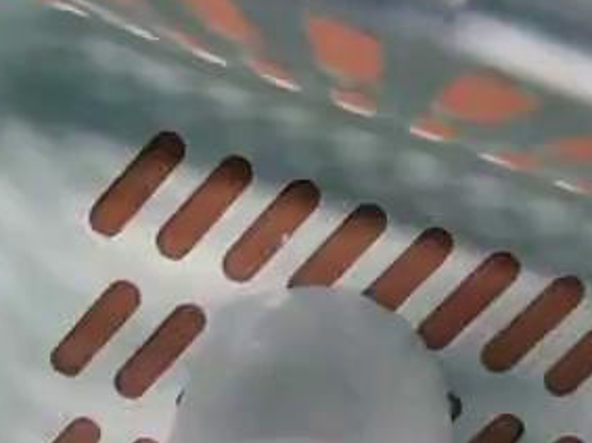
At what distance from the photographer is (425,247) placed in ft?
0.68

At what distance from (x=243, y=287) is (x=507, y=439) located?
83mm

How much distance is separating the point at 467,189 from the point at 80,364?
11.4 cm

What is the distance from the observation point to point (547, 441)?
0.21 meters

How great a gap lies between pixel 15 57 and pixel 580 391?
0.17 m

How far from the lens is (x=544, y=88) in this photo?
7.3cm

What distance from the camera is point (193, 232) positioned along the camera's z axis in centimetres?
21.5

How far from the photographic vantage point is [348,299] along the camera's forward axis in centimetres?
20.3

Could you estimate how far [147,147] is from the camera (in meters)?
0.21

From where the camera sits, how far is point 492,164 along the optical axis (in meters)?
0.20

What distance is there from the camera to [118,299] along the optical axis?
0.22 meters

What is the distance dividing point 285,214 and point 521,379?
0.251ft

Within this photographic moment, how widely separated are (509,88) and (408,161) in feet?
0.40

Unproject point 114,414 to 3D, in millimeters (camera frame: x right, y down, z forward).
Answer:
(-50, 54, 224)

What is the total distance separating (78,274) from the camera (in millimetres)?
219

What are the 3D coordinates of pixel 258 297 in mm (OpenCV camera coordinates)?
(-10, 20, 211)

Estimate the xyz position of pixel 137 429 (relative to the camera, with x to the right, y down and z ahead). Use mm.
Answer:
(-44, 58, 224)

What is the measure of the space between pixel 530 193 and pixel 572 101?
13.2 centimetres
